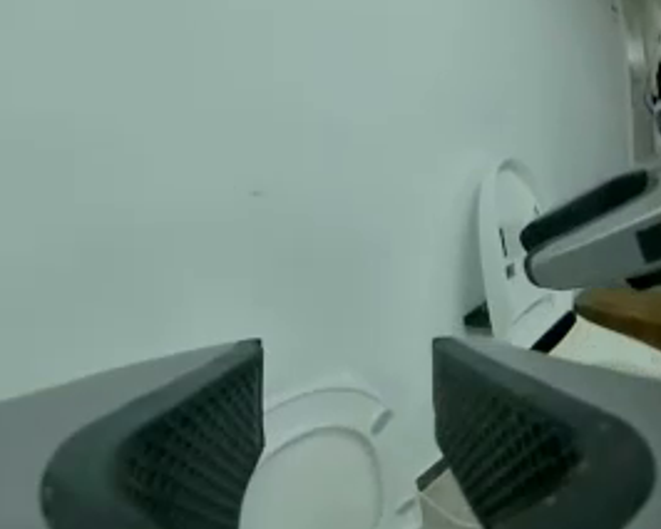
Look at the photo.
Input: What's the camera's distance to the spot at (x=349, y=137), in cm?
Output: 72.7
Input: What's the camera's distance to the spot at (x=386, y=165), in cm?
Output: 80.0
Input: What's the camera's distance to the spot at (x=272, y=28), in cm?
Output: 57.2
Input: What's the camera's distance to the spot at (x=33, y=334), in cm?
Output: 50.2
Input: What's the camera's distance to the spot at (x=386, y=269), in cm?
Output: 87.3
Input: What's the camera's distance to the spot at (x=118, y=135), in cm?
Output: 49.5
